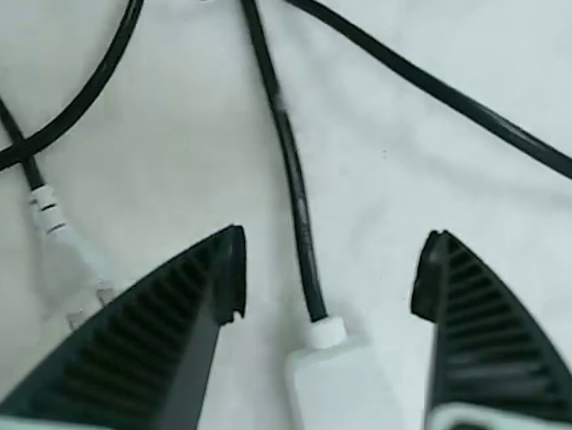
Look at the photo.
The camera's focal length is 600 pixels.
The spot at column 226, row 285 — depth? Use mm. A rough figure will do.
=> 123 mm.
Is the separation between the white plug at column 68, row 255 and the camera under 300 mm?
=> Yes.
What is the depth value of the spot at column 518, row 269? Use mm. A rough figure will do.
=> 181 mm.
